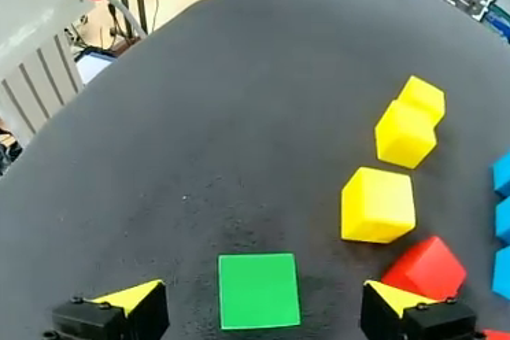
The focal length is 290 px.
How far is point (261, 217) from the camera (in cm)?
15.3
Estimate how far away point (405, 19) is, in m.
0.33
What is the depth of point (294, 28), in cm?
25.6
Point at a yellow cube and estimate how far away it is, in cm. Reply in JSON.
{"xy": [377, 196], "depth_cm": 13.4}
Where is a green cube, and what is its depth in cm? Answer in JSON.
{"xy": [258, 283], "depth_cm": 10.5}
